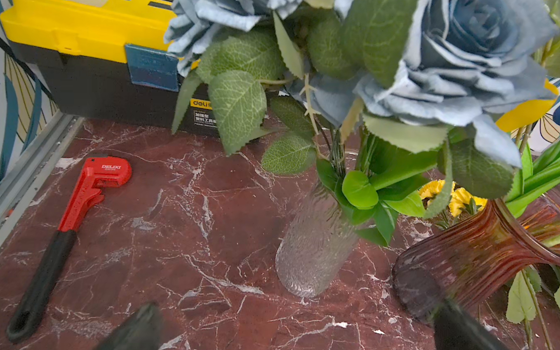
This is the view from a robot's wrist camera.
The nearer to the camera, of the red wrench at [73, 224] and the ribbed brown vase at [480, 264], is the ribbed brown vase.
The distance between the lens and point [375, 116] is 0.110 m.
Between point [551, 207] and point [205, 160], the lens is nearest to point [551, 207].
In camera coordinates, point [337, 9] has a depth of 0.104 m.
